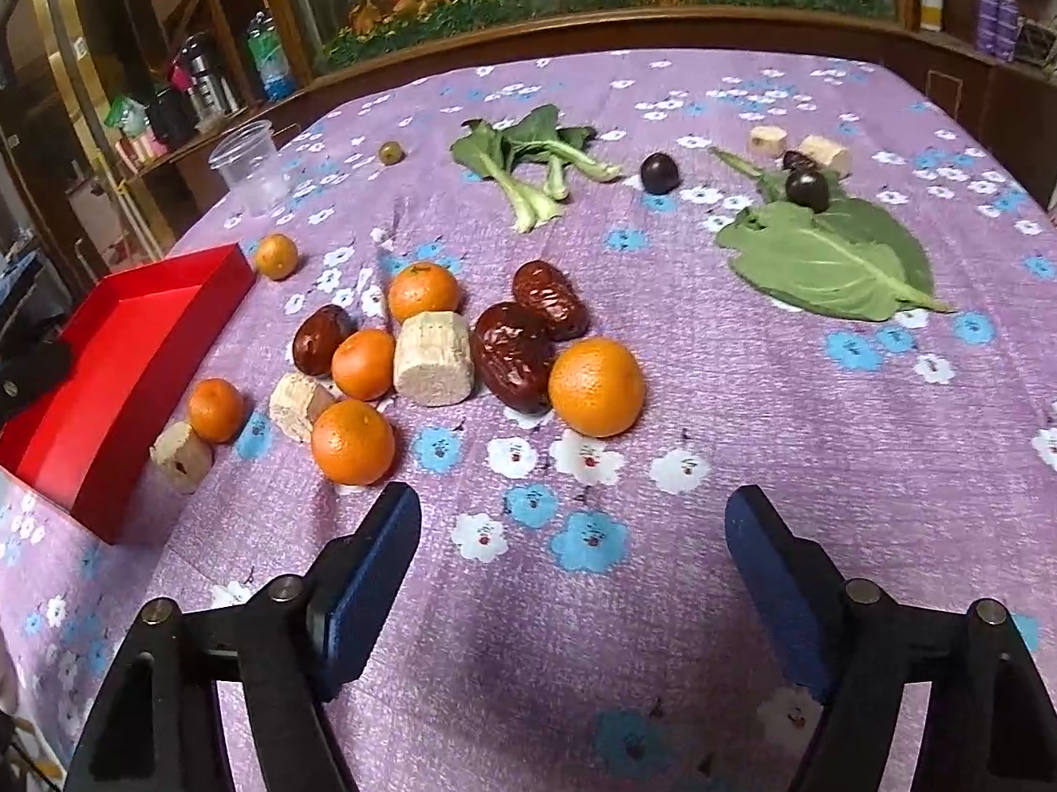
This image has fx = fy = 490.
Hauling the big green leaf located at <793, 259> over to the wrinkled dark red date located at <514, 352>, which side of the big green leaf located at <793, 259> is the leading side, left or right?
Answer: left
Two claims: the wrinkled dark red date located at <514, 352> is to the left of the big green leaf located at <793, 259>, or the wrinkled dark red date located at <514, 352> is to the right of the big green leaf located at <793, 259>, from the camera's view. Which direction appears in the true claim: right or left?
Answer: left
